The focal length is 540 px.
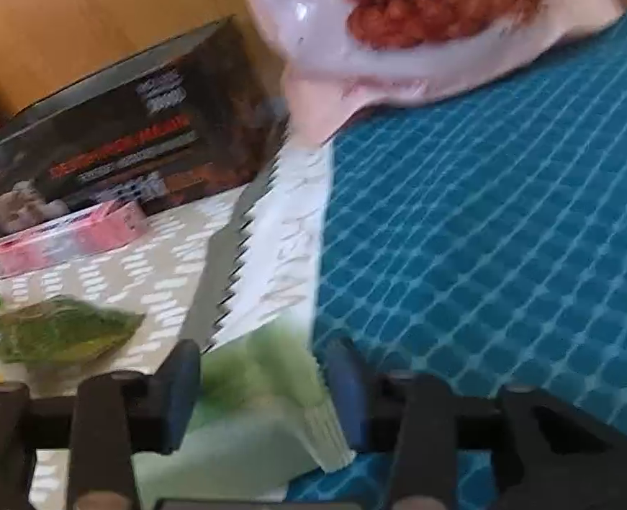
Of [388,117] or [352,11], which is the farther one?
[388,117]

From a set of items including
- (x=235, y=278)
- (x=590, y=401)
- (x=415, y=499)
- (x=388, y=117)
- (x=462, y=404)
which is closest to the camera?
(x=415, y=499)

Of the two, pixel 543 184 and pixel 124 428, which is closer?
pixel 124 428

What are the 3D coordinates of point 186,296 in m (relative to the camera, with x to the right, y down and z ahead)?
(-0.056, 0.019, 0.232)

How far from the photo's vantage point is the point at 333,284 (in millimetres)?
201

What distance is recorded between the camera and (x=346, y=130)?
29.1cm

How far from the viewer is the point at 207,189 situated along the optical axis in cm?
30.7

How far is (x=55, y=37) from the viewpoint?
1.387ft

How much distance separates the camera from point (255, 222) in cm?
25.8

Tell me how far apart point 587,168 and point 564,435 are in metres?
0.14

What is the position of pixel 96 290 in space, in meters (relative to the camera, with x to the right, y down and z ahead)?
(-0.114, 0.020, 0.268)

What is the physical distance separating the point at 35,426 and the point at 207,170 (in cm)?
23.4

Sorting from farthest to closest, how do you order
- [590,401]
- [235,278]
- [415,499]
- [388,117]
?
[388,117] → [235,278] → [590,401] → [415,499]

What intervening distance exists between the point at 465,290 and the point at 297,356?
0.06m

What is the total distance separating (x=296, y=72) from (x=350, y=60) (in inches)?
1.48

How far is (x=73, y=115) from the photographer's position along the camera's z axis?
0.28 metres

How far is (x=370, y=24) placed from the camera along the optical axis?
0.26 metres

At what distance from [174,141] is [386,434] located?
0.785 feet

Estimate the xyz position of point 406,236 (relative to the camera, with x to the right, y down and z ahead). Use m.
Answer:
(0.036, -0.007, 0.205)

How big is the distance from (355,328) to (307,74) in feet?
0.57

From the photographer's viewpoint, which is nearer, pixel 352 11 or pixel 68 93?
pixel 352 11

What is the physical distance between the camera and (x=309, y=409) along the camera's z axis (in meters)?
0.15

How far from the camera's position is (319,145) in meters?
0.30
